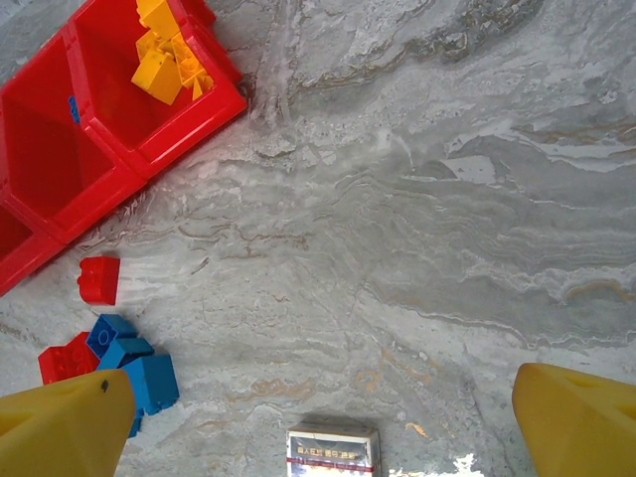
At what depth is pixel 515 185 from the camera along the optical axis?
0.249 metres

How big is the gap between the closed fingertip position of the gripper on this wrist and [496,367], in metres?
0.180

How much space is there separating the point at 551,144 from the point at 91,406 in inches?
10.71

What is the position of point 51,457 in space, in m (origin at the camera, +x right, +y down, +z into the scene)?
(-0.047, 0.038, 0.067)

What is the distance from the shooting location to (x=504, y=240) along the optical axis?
0.805ft

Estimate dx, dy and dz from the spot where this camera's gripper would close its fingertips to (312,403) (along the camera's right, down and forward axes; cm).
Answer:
(-0.6, 8.3, 18.5)

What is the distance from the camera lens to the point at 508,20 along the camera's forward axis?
0.894 ft

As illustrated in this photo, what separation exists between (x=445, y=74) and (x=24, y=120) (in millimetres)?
433

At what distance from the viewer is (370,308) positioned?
27.4 centimetres

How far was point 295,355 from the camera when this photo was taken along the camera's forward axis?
29.1cm

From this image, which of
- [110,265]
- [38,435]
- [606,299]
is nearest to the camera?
[38,435]

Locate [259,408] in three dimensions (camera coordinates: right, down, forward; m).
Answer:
(-0.045, 0.130, 0.295)

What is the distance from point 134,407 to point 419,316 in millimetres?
198

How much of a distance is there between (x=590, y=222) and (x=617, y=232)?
0.55 inches

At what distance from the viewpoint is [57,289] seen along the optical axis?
0.429m

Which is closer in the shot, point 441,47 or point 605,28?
point 605,28

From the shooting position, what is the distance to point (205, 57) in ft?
0.995

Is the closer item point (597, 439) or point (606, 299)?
point (597, 439)

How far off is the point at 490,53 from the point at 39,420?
0.314 metres

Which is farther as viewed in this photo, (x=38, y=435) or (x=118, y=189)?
(x=118, y=189)

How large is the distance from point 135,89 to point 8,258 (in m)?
0.223

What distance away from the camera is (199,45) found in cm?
29.9

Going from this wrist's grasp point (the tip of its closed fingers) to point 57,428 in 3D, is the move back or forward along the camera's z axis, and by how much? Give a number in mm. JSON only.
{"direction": "back", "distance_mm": 25}

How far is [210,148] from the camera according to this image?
37.2 centimetres

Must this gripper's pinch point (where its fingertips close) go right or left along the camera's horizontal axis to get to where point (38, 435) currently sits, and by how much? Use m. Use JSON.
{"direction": "left", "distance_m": 0.048}

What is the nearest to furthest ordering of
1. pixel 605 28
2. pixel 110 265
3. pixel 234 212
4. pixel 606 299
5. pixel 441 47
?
1. pixel 606 299
2. pixel 605 28
3. pixel 441 47
4. pixel 234 212
5. pixel 110 265

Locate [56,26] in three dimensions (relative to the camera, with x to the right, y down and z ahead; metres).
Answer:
(-0.378, -0.306, 0.552)
